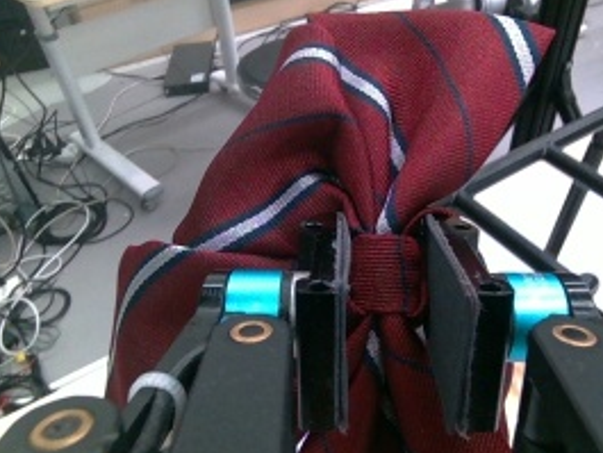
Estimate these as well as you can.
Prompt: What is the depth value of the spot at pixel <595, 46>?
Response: About 83.4 inches.

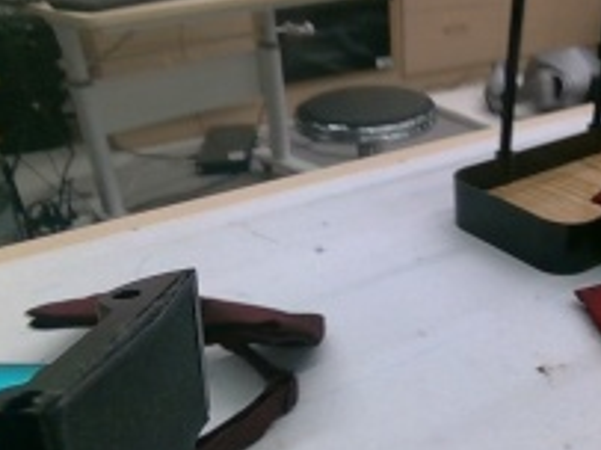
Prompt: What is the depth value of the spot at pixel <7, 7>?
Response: About 61.0 inches.

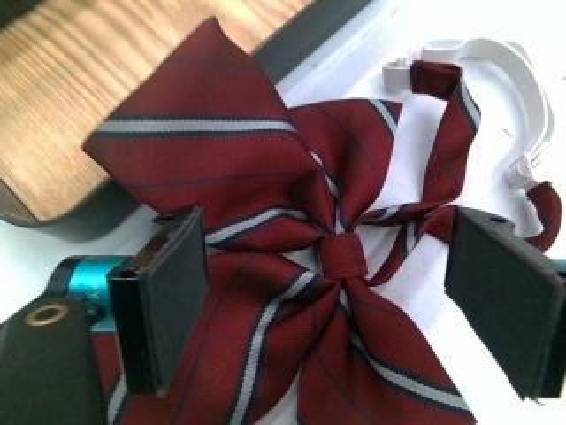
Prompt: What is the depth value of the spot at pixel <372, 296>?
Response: About 4.9 inches.

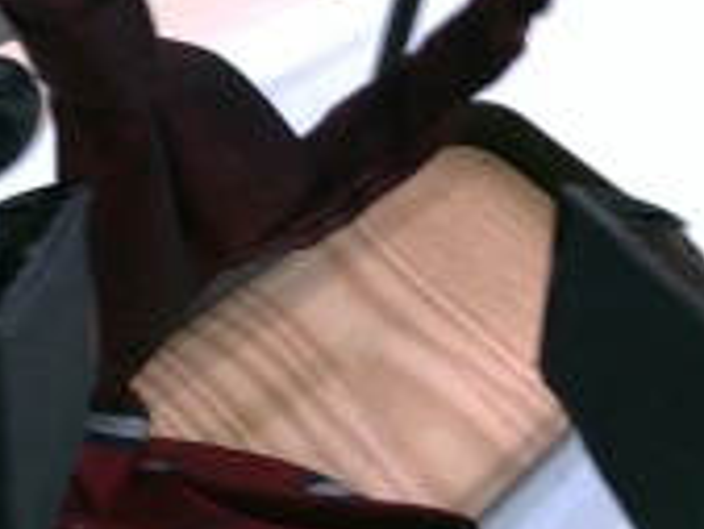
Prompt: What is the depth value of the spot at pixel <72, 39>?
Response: About 3.9 inches.

